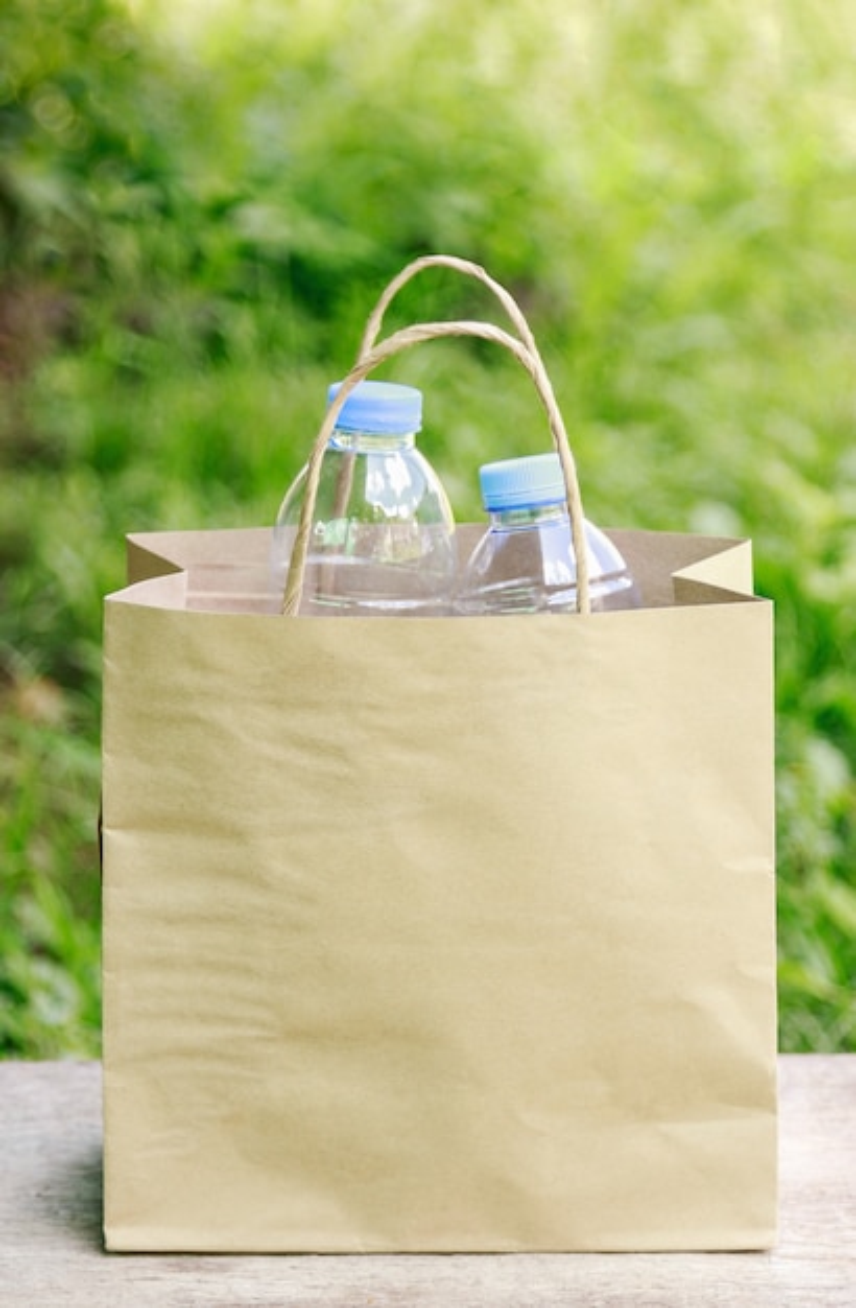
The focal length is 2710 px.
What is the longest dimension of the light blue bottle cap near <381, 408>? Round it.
3 centimetres

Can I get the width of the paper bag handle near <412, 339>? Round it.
8 centimetres

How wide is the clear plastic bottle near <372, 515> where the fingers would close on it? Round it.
6 centimetres

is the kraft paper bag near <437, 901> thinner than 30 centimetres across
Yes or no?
Yes

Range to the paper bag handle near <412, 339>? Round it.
83 centimetres

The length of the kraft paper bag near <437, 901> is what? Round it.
30 centimetres

